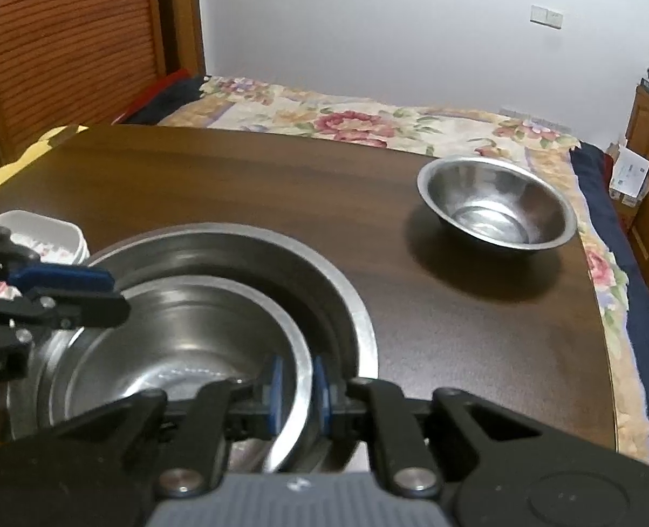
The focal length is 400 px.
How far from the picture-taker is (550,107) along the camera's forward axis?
1.797 meters

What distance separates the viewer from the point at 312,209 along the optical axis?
0.343m

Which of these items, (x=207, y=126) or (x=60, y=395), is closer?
(x=60, y=395)

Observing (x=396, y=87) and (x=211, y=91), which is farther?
(x=396, y=87)

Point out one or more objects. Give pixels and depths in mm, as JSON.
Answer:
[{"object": "dark wooden table", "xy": [202, 185], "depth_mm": 375}]

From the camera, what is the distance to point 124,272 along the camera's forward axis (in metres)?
0.187

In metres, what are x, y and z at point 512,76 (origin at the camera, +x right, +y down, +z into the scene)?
(1.006, -0.983, 1.784)

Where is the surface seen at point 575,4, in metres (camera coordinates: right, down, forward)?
(1.291, -1.301, 1.395)

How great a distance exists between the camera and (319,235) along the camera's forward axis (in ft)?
1.030

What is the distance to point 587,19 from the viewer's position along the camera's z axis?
4.640 feet

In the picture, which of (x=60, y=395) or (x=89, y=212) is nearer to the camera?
(x=60, y=395)

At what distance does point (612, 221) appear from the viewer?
2.868 ft

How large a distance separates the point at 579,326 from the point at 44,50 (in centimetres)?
123.9

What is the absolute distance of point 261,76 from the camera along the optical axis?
2.233m

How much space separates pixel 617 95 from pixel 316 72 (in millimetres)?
1738

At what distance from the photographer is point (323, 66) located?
2091mm

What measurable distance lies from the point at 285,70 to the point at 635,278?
209.5 cm

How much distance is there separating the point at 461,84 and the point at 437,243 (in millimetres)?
1972
